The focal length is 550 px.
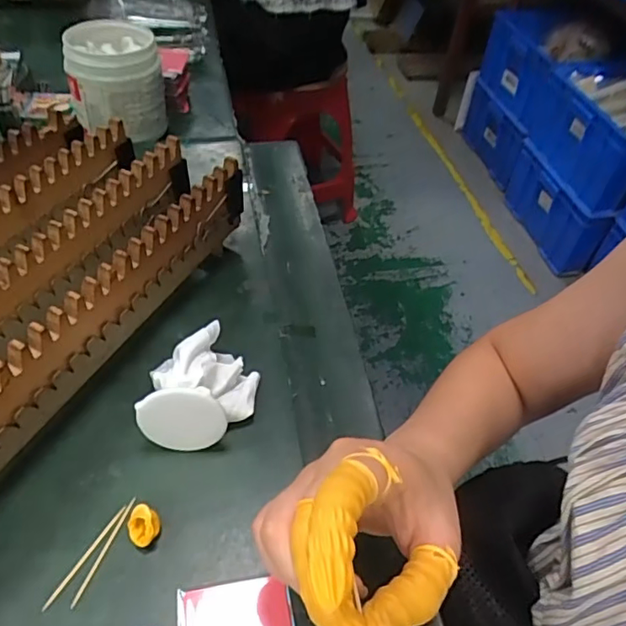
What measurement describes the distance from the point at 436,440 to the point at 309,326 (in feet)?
0.493

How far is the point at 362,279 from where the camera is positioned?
1.556 metres

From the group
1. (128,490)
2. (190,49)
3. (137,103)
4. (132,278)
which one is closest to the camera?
(128,490)

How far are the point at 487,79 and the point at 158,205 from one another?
1842mm

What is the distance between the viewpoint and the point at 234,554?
306 mm

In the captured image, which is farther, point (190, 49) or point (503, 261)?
point (503, 261)

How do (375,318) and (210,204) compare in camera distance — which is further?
(375,318)

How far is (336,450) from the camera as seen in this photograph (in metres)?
0.253

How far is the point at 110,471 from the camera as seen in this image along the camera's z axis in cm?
33.4

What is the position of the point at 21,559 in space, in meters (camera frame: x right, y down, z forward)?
(-0.157, 0.133, 0.295)

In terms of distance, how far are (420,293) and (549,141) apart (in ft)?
1.949

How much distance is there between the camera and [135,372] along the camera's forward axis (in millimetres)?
383

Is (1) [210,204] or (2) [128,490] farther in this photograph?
(1) [210,204]

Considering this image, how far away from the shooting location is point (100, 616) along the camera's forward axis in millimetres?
281

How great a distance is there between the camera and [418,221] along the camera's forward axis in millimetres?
1776

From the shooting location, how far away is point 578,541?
27.0cm

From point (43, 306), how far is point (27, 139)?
15.9 centimetres

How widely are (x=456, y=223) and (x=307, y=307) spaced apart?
1427 millimetres

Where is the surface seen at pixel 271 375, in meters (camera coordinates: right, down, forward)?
(-0.030, 0.045, 0.393)

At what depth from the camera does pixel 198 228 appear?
1.358 ft

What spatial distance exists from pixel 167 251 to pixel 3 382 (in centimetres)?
14.0

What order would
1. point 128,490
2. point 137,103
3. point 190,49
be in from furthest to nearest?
point 190,49, point 137,103, point 128,490

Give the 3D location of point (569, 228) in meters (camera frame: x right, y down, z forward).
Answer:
(0.735, -0.243, 1.573)
